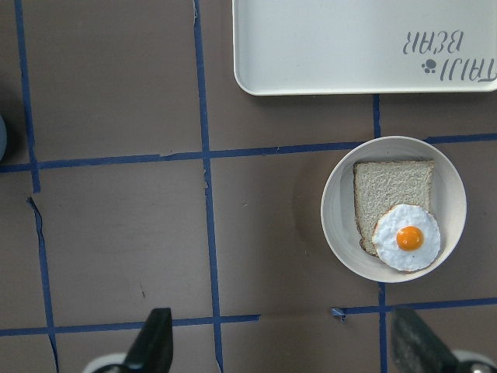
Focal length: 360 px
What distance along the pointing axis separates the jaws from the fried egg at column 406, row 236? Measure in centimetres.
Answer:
Estimated 32.0 centimetres.
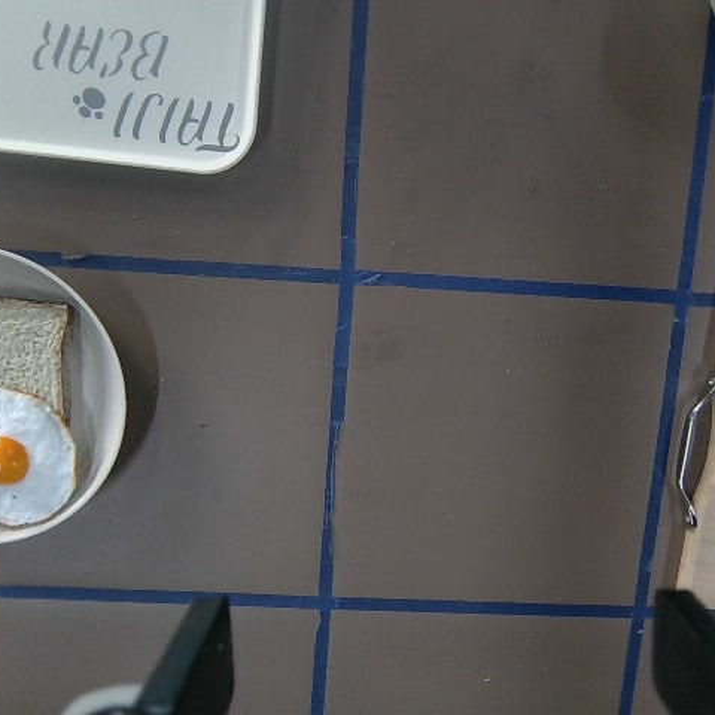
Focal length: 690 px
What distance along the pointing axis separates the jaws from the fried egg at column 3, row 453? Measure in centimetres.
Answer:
Estimated 28.4 centimetres.
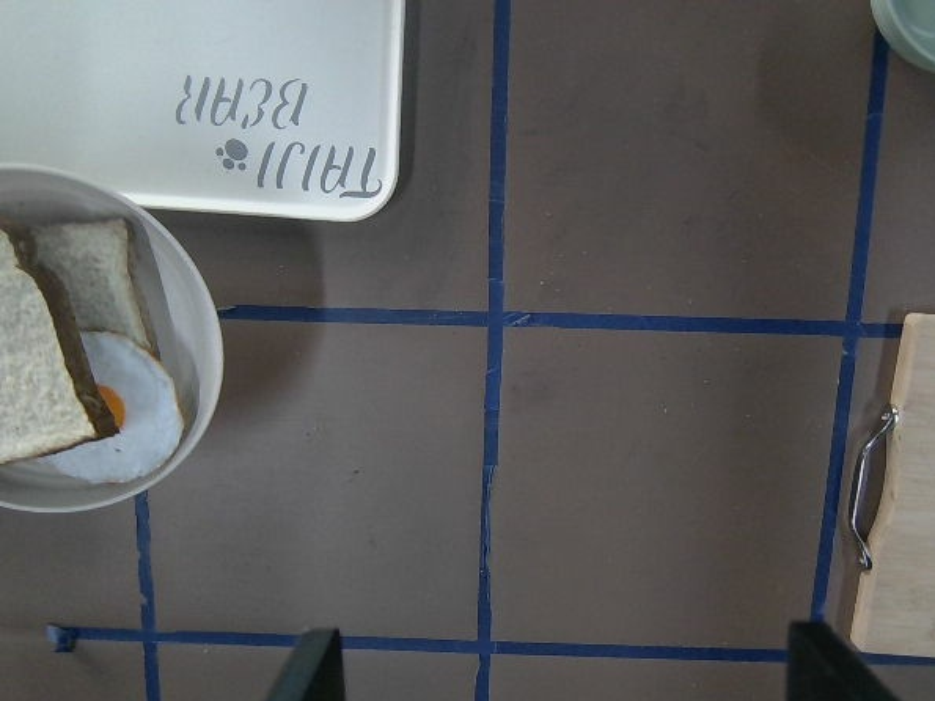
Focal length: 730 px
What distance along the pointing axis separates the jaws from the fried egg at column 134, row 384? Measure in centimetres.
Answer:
Estimated 27.6 centimetres.
